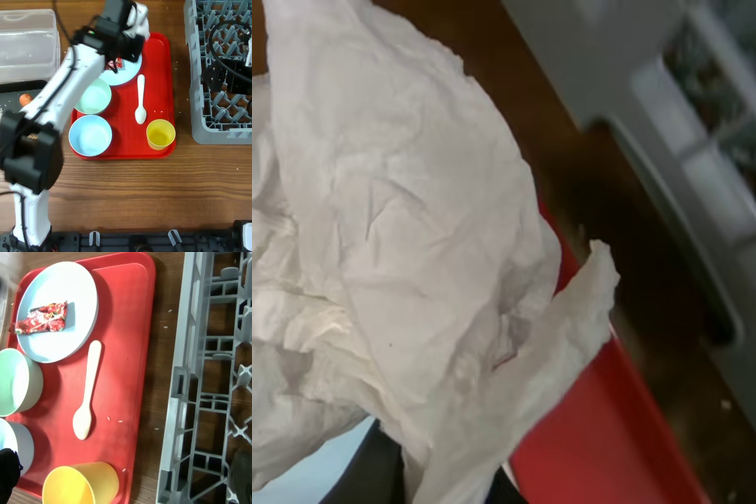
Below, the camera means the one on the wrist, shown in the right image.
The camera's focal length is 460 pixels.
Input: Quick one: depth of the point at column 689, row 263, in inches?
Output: 11.3 in.
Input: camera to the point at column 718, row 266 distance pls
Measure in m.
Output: 0.259 m.
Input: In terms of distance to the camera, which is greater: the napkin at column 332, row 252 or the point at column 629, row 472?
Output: The point at column 629, row 472.
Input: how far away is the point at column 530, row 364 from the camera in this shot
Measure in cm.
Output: 8.2 cm.
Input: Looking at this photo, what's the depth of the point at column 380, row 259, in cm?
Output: 7.6 cm.
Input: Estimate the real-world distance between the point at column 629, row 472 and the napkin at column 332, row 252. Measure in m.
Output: 0.236 m.
